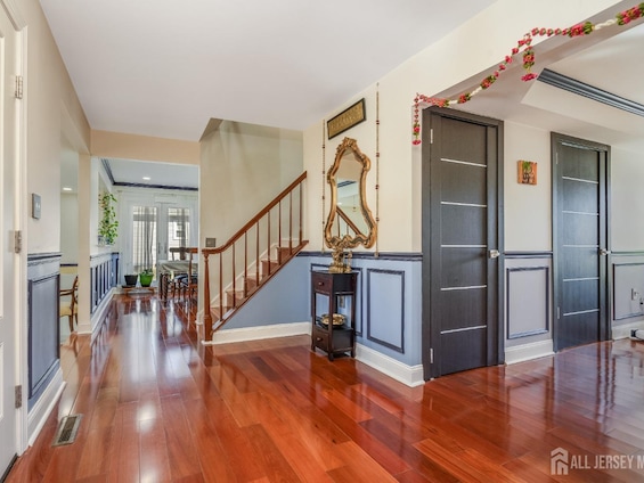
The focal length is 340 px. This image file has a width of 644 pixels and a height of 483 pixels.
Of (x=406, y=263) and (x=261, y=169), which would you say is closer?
(x=406, y=263)

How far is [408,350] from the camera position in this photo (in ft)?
9.21

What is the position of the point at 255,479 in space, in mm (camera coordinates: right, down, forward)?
(-309, 1102, 1584)

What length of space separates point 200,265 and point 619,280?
17.3 feet

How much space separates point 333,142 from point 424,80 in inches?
53.9

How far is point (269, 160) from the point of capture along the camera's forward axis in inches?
191

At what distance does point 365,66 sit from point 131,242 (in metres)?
7.64

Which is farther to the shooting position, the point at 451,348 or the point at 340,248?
the point at 340,248

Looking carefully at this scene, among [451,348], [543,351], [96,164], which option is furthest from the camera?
[96,164]

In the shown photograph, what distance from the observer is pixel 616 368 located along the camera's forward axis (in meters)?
3.18

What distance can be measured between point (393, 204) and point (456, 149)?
2.37ft

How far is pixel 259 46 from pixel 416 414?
2786 mm

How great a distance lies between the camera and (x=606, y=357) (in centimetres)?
351

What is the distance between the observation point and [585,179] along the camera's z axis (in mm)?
3977

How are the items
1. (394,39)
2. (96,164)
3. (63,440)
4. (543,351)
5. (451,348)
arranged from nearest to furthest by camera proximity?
(63,440) < (394,39) < (451,348) < (543,351) < (96,164)

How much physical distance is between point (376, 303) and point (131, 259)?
24.0ft

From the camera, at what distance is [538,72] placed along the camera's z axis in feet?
7.99

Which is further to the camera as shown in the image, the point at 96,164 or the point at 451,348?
the point at 96,164

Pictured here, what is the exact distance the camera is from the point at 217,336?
386cm

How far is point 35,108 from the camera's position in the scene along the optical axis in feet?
6.63

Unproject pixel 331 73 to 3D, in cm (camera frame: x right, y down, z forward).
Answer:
(7, -144, 296)

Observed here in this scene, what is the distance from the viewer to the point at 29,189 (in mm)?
1871

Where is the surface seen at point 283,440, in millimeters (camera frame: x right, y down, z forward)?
(-219, 1109, 1912)
